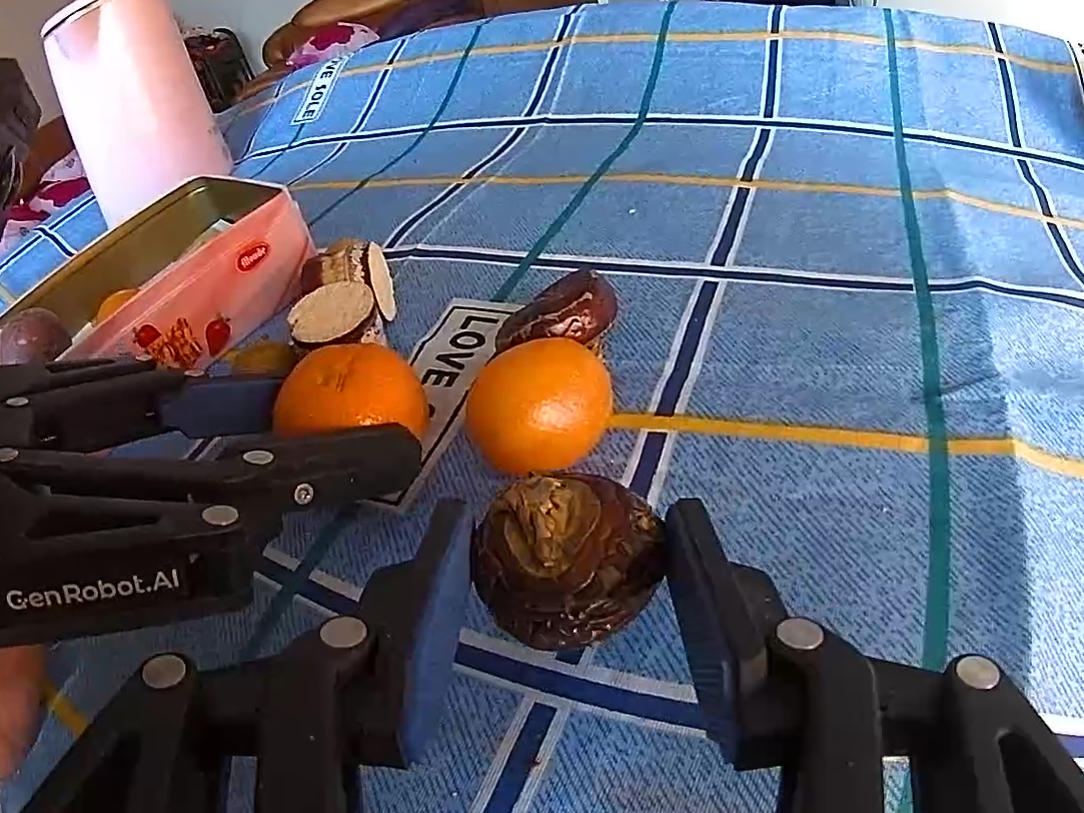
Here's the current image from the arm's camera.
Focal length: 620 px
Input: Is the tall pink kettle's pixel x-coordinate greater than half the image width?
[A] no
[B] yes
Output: [A] no
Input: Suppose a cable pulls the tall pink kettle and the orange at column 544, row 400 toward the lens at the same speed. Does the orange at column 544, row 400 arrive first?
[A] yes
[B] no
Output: [A] yes
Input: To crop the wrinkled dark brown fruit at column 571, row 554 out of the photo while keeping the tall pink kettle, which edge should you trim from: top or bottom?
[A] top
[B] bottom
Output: [B] bottom
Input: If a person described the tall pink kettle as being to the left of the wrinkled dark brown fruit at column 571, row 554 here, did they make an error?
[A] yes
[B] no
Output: [B] no
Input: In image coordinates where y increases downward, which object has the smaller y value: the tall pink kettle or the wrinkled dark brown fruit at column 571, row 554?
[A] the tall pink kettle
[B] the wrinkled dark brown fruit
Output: [A] the tall pink kettle
